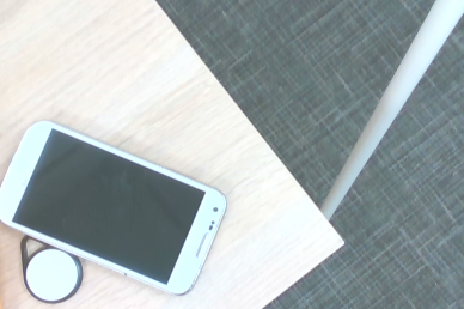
- True or false: the white phone is not smaller than the small round white tag seen at (52, 273) in real life?
= true
- If a gripper can open just wide enough to grasp the white phone, can it open wide enough to grasp the small round white tag seen at (52, 273)?
= yes
- If the photo were flipped upside down, which of the small round white tag seen at (52, 273) or the white phone would end up nearer the top edge?
= the small round white tag
